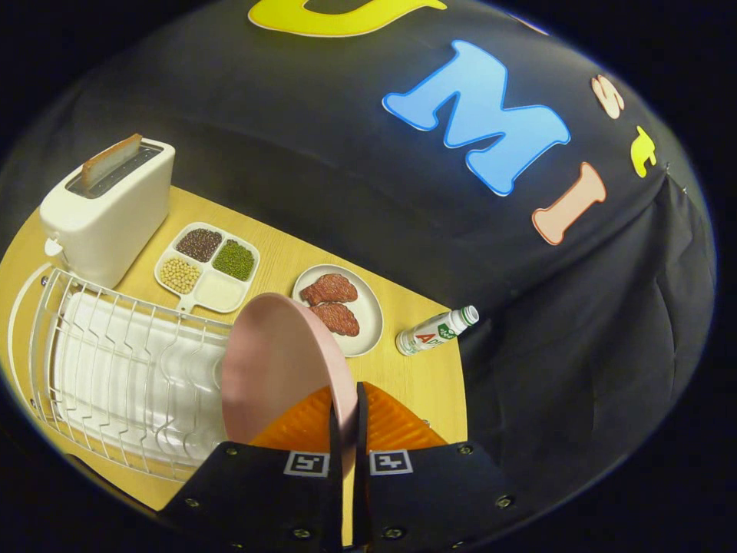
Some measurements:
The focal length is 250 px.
- camera to the wooden table at [421, 378] distance pls
Use meters.
- 0.537 m.
- Checking: how far is the point at [412, 332] from my camera right now (meters)?
- 0.511 m.
- Find the distance between the point at [517, 367] and the camera. Use meters.
- 0.749 m.
- The pink plate at [272, 368] is how far from the camera (meters)?
- 0.211 m.
- Is the small bottle at [436, 332] out past 0.3 m from the camera?
- Yes.
- Calculate the distance from the pink plate at [272, 368] to the small bottle at [436, 332]. Use meters.
- 0.344 m.
